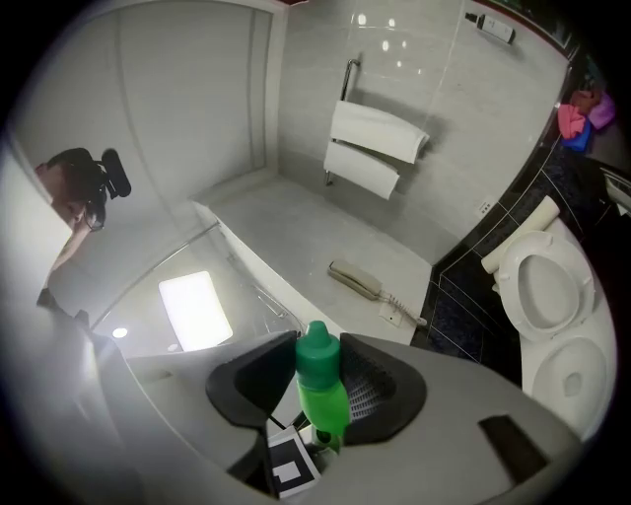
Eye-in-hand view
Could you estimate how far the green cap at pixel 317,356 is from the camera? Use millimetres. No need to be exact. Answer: 73 mm
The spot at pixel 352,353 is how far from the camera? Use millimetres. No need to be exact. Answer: 66 mm
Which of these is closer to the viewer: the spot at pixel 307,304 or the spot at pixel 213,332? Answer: the spot at pixel 307,304
